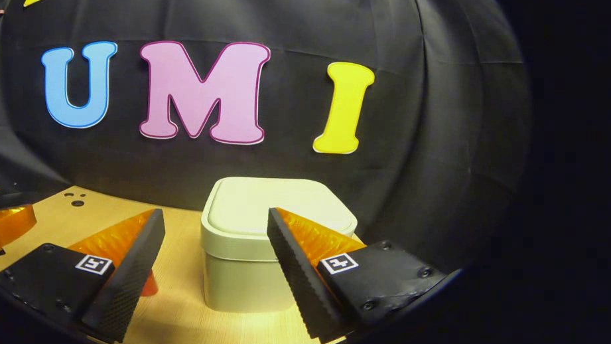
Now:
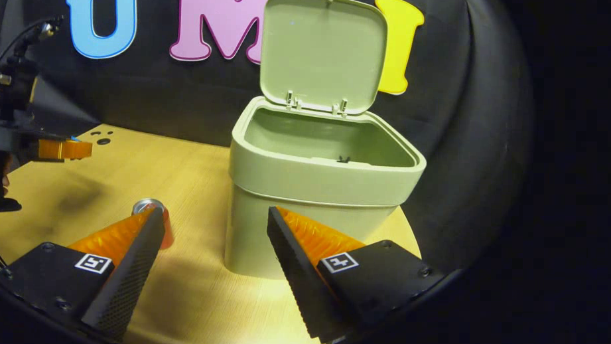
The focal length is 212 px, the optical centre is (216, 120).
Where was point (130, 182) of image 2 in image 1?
hidden
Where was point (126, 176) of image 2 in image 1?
hidden
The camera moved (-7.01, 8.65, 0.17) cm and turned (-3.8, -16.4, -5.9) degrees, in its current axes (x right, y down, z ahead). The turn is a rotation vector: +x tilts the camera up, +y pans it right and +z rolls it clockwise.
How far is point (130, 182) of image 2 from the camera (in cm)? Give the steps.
Same point in image 1: hidden, so can't triangulate
Depth by eye ≈ 51.2 cm
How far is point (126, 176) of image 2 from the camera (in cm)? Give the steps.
Same point in image 1: hidden, so can't triangulate
Depth by eye ≈ 53.7 cm
